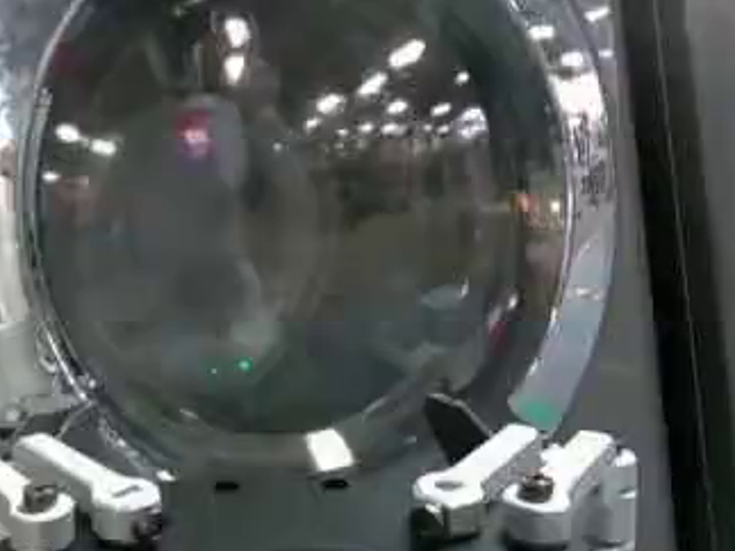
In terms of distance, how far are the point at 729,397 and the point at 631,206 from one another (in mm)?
198

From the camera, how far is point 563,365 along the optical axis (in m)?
0.628

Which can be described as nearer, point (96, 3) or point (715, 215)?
point (96, 3)

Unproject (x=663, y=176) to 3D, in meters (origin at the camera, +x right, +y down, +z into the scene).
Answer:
(0.266, -0.092, 0.740)

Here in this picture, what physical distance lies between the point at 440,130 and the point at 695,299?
11.88 inches

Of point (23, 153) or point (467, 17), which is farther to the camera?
point (467, 17)

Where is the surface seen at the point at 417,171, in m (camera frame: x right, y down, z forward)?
(0.038, -0.084, 0.616)

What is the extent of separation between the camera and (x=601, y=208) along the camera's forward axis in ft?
2.092

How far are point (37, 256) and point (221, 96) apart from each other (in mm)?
182

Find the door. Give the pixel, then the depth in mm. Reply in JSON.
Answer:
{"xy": [258, 176], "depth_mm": 549}

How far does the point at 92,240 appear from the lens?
483 mm

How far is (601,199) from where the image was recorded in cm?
63.8

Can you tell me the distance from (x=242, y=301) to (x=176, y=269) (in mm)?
56

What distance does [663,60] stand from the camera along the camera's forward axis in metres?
0.728

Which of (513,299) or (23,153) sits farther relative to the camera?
(513,299)

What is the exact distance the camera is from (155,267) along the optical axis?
0.515 m

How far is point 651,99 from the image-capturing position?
0.731 m

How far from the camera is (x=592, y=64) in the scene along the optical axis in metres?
0.624
